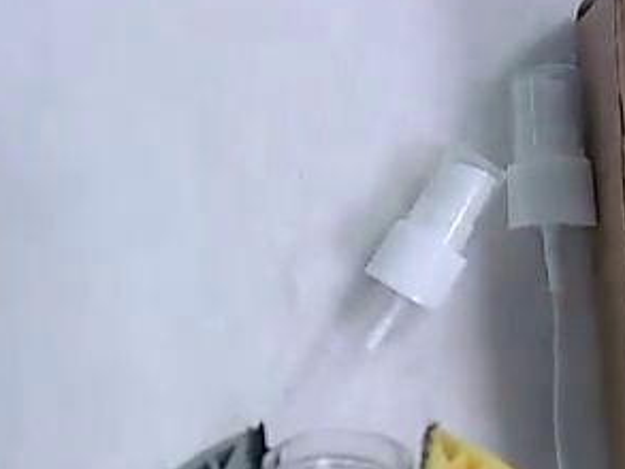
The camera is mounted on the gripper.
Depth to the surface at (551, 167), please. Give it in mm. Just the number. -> 244
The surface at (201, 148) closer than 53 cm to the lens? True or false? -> True
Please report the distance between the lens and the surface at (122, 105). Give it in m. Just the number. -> 0.28
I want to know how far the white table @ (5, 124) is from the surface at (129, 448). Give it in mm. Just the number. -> 98
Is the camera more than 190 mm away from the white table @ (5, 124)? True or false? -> True
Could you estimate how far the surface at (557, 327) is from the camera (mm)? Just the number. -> 263
